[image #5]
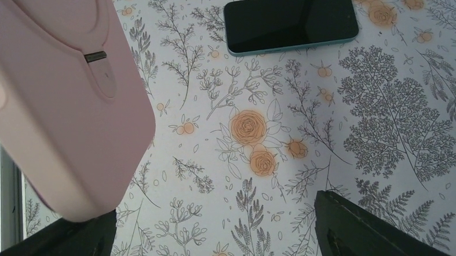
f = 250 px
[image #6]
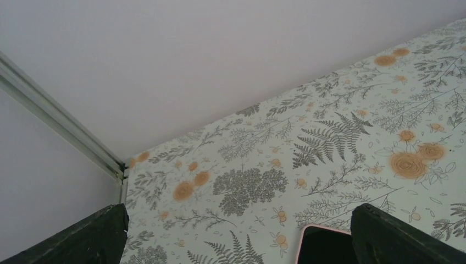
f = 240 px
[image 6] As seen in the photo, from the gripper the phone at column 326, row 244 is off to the right.
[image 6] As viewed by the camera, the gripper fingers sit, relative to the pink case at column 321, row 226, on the left.
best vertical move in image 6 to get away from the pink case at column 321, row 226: up
